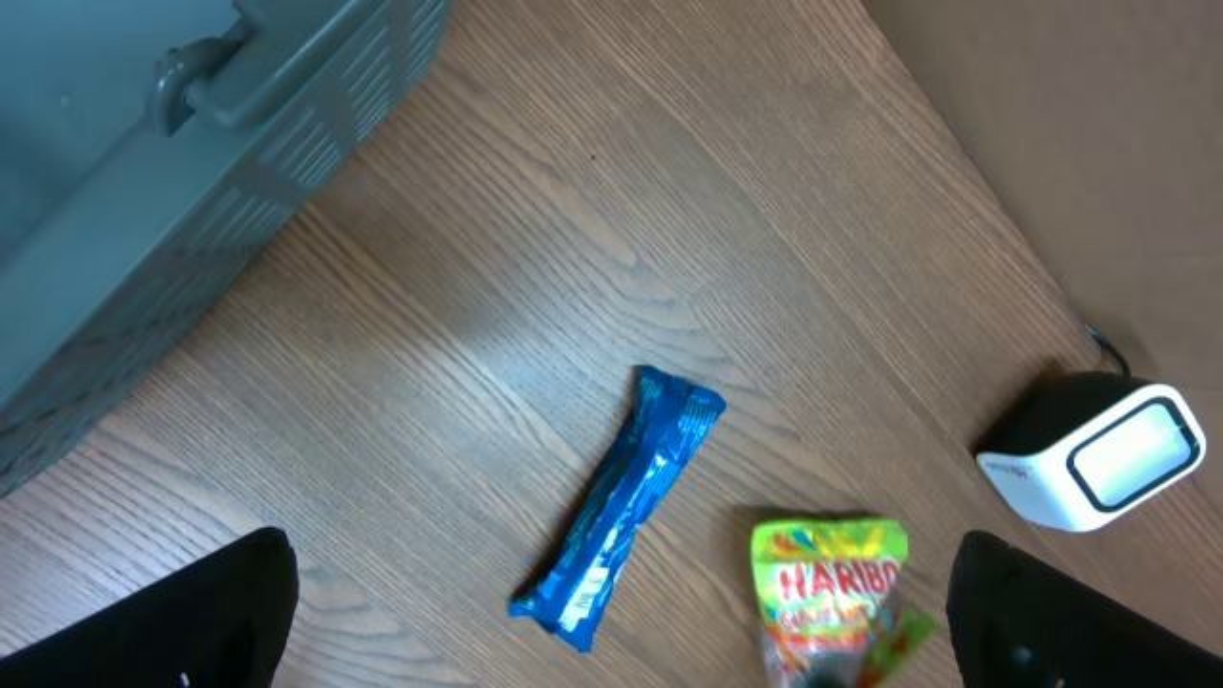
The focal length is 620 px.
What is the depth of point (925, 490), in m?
0.509
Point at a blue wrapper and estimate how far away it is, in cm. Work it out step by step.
Pixel: (677, 409)
Opposite edges: (548, 632), (685, 382)
Size in pixels = sqrt((685 - 548)**2 + (632 - 382)**2) = 285 px
Real size ~ 18.5 cm
Depth = focal length * real size / size in pixels = 620 * 18.5 / 285 = 40.2 cm
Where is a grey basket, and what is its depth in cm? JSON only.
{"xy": [134, 241], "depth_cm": 16.2}
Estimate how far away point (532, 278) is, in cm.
40.4
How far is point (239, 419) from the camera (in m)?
0.365
